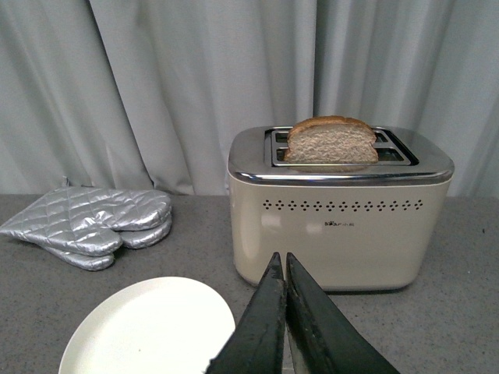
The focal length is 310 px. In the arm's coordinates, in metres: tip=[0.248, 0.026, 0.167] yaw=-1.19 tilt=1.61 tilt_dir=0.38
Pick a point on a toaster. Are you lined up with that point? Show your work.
Toaster: pixel (355, 222)
Where the gripper would land if lowered vertically: below the image
Gap right in the image ≈ 0.103 m
Gap up in the image ≈ 0.209 m
Image right, in the arm's axes = (cos(yaw), sin(yaw)) = (cos(-1.19), sin(-1.19)) = (0.372, -0.928)
Image up, in the arm's axes = (-sin(yaw), cos(yaw)) = (0.928, 0.372)
Move = gap right × image right + gap up × image up = 0.103 × (0.372, -0.928) + 0.209 × (0.928, 0.372) = (0.232, -0.018) m
New position = tip + move = (0.248, 0.026) + (0.232, -0.018) = (0.480, 0.008) m
Length of the move = √(0.232² + (-0.018)²) = 0.233 m
Lined up (within 0.02 m)? 0.233 ≥ 0.02, so no
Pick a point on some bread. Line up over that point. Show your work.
Bread: pixel (333, 139)
Where the gripper would land if lowered vertically: below the image
Gap right in the image ≈ 0.079 m
Gap up in the image ≈ 0.244 m
Image right, in the arm's axes = (cos(yaw), sin(yaw)) = (cos(-1.19), sin(-1.19)) = (0.372, -0.928)
Image up, in the arm's axes = (-sin(yaw), cos(yaw)) = (0.928, 0.372)
Move = gap right × image right + gap up × image up = 0.079 × (0.372, -0.928) + 0.244 × (0.928, 0.372) = (0.256, 0.017) m
New position = tip + move = (0.248, 0.026) + (0.256, 0.017) = (0.504, 0.043) m
Length of the move = √(0.256² + 0.017²) = 0.257 m
Lined up to begin with (within 0.02 m)? 0.257 ≥ 0.02, so no
